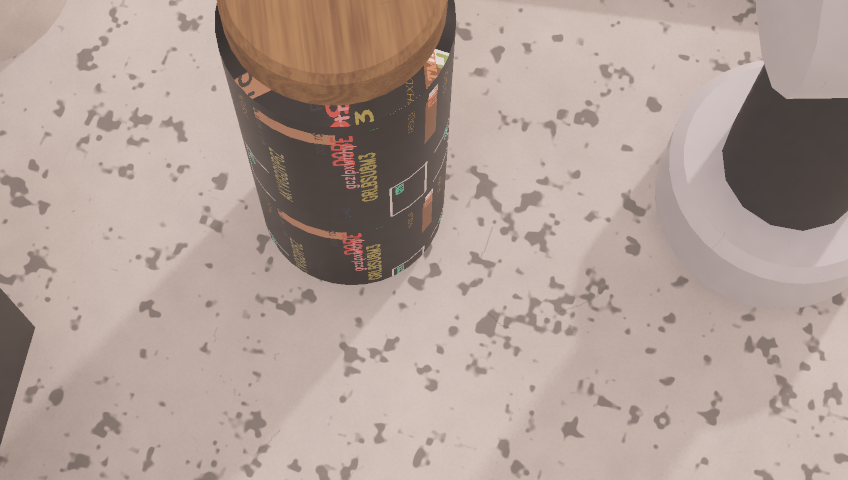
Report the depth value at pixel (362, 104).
~13.4 inches
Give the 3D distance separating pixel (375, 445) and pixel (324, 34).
~6.5 inches
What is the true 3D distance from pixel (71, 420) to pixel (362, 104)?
~6.8 inches
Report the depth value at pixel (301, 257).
~17.5 inches
